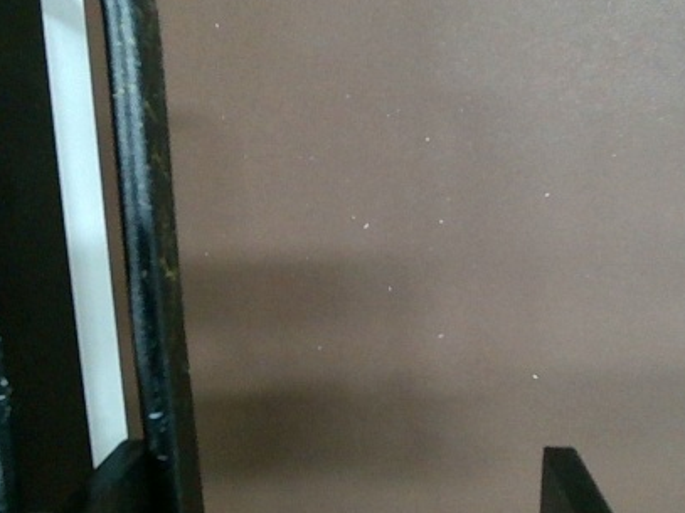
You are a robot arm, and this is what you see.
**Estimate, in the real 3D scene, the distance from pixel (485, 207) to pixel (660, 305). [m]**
0.086 m

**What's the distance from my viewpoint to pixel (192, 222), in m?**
0.302 m

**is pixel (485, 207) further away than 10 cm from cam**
yes

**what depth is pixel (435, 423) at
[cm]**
29.7 cm

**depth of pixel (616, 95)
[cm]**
25.9 cm

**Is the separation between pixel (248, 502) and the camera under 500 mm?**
yes

